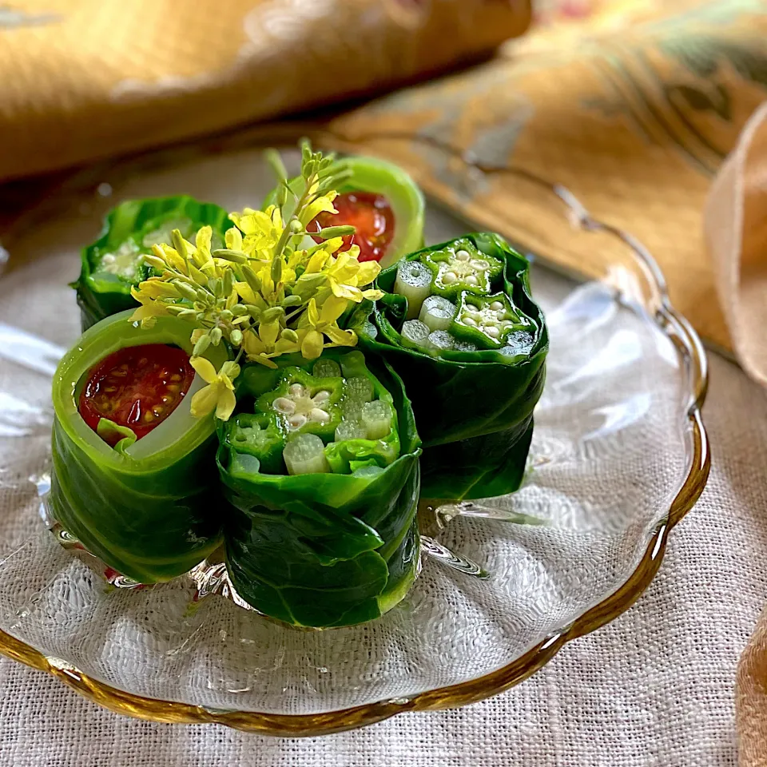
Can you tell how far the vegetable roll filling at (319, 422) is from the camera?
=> ~227 millimetres
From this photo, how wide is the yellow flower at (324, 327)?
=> ~12 millimetres
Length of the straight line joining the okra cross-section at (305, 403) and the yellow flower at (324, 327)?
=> ~14 millimetres
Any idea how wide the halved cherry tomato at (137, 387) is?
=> ~21 millimetres
